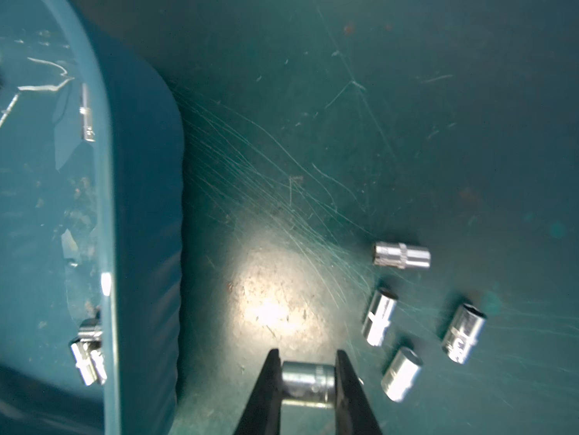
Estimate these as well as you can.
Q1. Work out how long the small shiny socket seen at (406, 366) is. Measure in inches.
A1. Looks like 1.1in.

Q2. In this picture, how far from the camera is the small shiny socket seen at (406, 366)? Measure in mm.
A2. I'd say 138mm.

